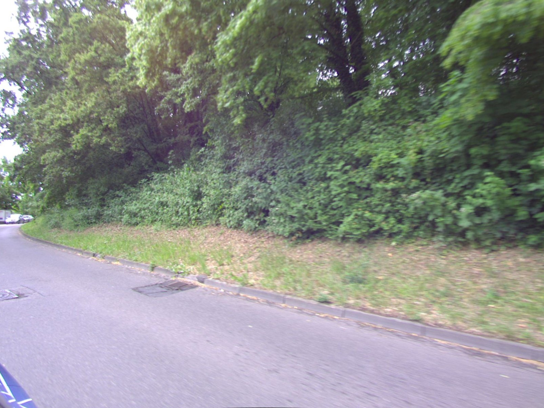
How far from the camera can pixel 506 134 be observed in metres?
5.27

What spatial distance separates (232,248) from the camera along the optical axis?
8.18 metres

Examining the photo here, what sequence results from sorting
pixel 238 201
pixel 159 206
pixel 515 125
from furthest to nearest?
pixel 159 206, pixel 238 201, pixel 515 125

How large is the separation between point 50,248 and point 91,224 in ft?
9.51

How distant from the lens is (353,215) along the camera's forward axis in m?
6.50

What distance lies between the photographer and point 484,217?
17.4 feet

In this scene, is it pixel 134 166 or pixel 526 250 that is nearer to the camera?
pixel 526 250

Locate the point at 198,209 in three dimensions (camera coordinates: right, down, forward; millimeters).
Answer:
(-2407, 190, 11076)

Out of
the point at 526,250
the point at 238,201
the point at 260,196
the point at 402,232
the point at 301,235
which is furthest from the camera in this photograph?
the point at 238,201

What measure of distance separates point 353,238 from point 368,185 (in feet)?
3.47

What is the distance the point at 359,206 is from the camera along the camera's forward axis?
6.40 meters

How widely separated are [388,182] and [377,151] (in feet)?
1.94

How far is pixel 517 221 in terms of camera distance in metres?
5.06

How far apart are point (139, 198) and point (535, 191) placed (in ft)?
44.8

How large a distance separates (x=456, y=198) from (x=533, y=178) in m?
1.06

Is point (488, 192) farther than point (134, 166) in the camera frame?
No

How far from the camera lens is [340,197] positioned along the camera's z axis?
678 cm

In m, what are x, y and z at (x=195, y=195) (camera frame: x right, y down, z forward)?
(-2.55, -0.28, 11.21)

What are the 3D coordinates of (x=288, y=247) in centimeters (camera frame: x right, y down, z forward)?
(34, 92, 733)

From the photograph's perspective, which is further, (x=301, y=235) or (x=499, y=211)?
(x=301, y=235)

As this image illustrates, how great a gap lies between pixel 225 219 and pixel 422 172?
5.96m

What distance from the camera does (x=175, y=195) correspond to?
1287 cm

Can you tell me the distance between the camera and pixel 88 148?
14.7m
